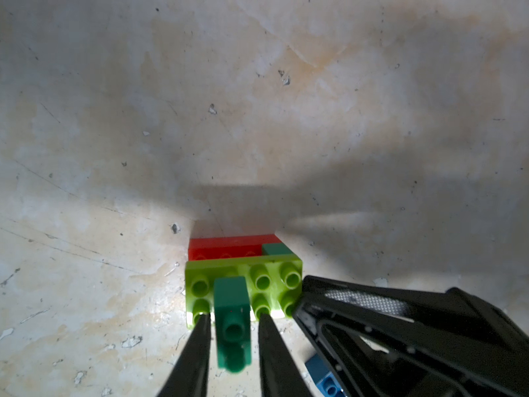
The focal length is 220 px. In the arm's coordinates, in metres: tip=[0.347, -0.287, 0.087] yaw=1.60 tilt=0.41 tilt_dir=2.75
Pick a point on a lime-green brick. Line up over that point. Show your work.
Lime-green brick: pixel (274, 279)
Spot straight below the gripper: (238, 324)
Gap right in the image ≈ 0.023 m
Gap up in the image ≈ 0.007 m
Image right, in the arm's axes = (cos(yaw), sin(yaw)) = (cos(1.60), sin(1.60)) = (-0.029, 1.000)
Image up, in the arm's axes = (-sin(yaw), cos(yaw)) = (-1.000, -0.029)
Move = gap right · image right + gap up · image up = 0.023 · (-0.029, 1.000) + 0.007 · (-1.000, -0.029) = (-0.008, 0.023) m
Goal = tip + move = (0.347, -0.287) + (-0.008, 0.023) = (0.339, -0.264) m
Distance to move = √((-0.008)² + 0.023²) = 0.024 m
Lined up to begin with (within 0.02 m)? 0.024 ≥ 0.02, so no
